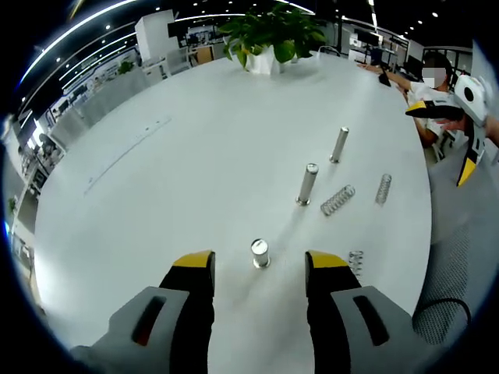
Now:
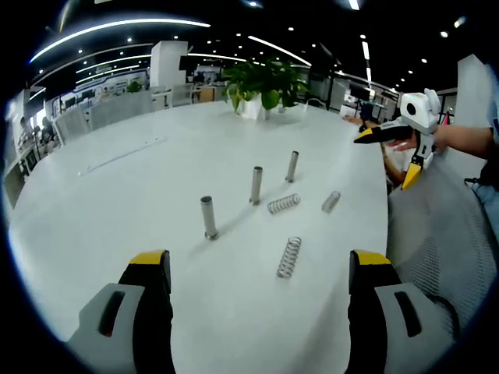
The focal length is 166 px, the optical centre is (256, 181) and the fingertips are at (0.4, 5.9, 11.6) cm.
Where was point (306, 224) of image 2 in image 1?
[364, 226]
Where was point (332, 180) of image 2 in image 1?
[378, 154]
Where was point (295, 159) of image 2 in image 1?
[343, 139]
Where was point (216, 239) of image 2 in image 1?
[268, 267]
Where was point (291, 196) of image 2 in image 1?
[343, 189]
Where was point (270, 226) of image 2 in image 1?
[327, 233]
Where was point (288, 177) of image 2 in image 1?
[334, 157]
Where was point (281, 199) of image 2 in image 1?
[335, 195]
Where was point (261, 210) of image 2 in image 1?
[314, 213]
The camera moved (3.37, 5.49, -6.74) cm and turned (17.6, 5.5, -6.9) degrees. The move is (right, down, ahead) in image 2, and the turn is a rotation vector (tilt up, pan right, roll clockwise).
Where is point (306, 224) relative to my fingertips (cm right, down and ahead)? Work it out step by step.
Same point in image 1: (364, 226)
Lens distortion: too large to triangulate
Depth by eye ≈ 21.5 cm
Right of the camera ≈ 6.9 cm
Down from the camera ≈ 6.0 cm
Offset = (right, down, depth) − fingertips = (6.9, 6.0, 21.5) − (0.4, 5.9, 11.6) = (6.5, 0.1, 9.9) cm
Between the fingers? no
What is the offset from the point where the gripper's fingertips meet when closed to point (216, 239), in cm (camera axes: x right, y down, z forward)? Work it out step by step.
Same point in image 1: (268, 267)
Lens distortion: small
With the camera's turn undone = (268, 267) rotated by (-17.6, -5.5, 6.9) degrees = (236, 347)
Shift in y = 347 − 239 = 108 px
Pixels from centre = 347 − 181 = 166 px
Depth = (focal length × move down − pixels from centre × move ahead) / shift = (166 × 5.49 − 166 × (-6.74)) / 108 = (911.34 − (-1118.84)) / 108 = 2030.18 / 108 = 18.8 cm
Right of the camera ≈ -4.9 cm
Down from the camera ≈ 7.1 cm
Offset = (right, down, depth) − fingertips = (-4.9, 7.1, 18.8) − (0.4, 5.9, 11.6) = (-5.3, 1.2, 7.2) cm
Between the fingers? no
